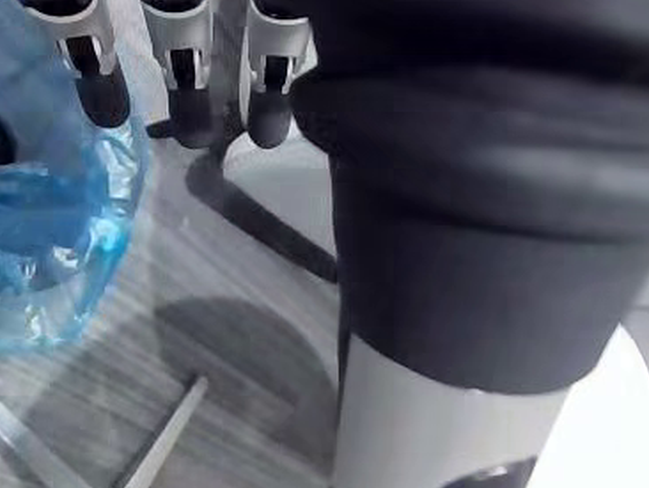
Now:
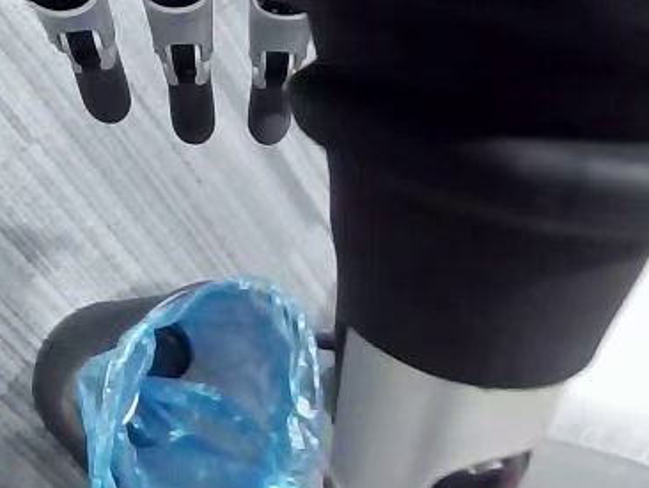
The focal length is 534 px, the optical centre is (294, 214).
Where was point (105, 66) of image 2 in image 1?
on the gripper
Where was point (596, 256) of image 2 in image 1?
on the gripper
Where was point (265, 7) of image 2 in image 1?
on the gripper
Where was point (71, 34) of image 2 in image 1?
on the gripper
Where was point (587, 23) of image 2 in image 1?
on the gripper
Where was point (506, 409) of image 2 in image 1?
on the gripper
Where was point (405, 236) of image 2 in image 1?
on the gripper
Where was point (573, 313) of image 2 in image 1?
on the gripper
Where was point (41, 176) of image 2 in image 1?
out of view
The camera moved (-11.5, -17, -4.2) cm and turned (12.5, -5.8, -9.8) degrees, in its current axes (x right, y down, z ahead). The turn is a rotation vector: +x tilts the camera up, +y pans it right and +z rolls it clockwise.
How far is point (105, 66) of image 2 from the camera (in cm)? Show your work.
Same point in image 1: it moves with the camera, so can't triangulate
Estimated depth ≈ 15.8 cm
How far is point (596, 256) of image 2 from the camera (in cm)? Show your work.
Same point in image 1: it moves with the camera, so can't triangulate
Estimated depth ≈ 6.2 cm
